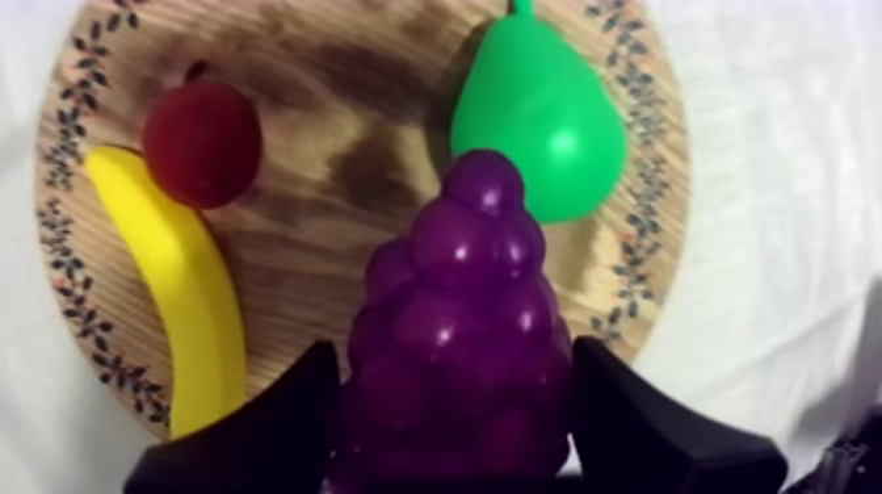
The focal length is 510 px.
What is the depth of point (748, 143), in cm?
24.4
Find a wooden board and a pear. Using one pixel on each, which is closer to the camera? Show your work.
Wooden board: at (347, 67), depth ~ 20.8 cm
Pear: at (534, 113), depth ~ 16.4 cm
Compare the depths: 16.4 < 20.8
Closer to the camera: pear
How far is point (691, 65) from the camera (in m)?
0.228
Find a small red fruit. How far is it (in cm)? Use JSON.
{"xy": [204, 139], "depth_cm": 16.4}
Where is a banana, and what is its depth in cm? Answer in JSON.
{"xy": [160, 226], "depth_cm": 18.0}
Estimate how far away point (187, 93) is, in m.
0.163
